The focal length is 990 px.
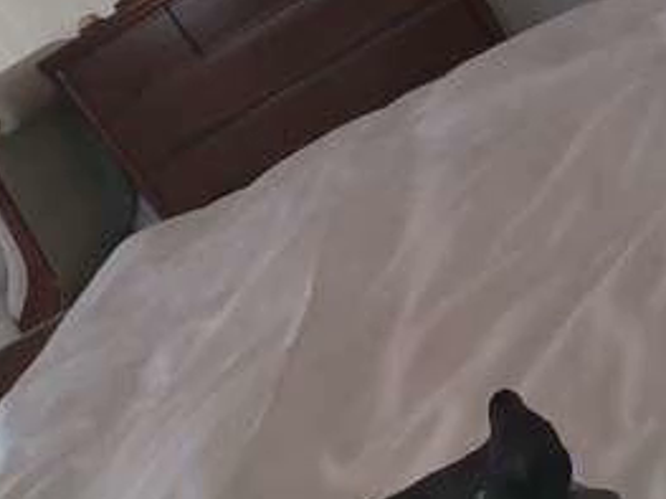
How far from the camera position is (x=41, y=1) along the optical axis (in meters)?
3.26

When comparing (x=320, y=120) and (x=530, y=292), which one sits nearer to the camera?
(x=530, y=292)

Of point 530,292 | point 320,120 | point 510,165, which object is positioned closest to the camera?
point 530,292

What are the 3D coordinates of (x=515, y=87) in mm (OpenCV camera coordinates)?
(200, -177, 1076)

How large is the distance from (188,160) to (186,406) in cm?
214.7

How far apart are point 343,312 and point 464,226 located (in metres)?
0.12

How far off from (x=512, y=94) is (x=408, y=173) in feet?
0.49

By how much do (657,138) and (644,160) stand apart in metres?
0.04

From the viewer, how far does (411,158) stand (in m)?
1.05

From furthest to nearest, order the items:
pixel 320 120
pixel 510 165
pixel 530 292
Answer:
pixel 320 120, pixel 510 165, pixel 530 292

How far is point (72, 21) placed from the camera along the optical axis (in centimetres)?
327.2

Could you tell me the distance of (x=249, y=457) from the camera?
2.186 ft

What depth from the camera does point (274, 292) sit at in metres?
0.91

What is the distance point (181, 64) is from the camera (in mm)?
2797

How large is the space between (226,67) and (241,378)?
6.871 ft

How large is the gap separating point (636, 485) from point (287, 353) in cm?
38.8

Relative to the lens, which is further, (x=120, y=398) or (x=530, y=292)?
(x=120, y=398)

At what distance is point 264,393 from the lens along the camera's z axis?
0.74 m

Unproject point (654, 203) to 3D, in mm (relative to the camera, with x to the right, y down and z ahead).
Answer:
(226, -32, 677)

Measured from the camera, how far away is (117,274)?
4.225ft

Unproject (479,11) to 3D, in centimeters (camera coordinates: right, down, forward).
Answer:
(39.3, -63.2, 263.6)

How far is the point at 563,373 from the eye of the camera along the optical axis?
0.55 meters

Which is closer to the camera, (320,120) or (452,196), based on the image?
(452,196)
